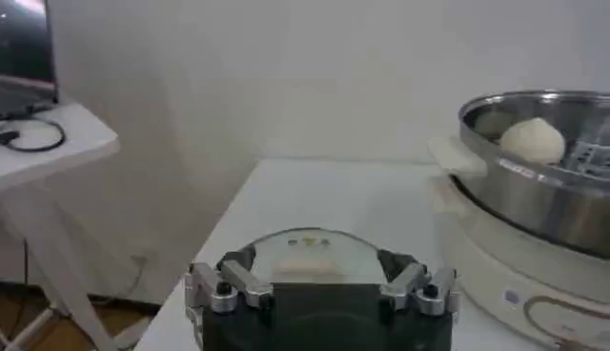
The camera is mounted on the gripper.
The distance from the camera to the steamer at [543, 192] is 28.0 cm.
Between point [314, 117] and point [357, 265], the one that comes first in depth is point [357, 265].
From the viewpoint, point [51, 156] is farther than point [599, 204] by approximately 13.1 cm.
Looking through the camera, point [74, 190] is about 105.4 cm away.
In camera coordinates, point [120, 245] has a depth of 115.0 cm.
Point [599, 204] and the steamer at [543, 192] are 3.7 cm apart.
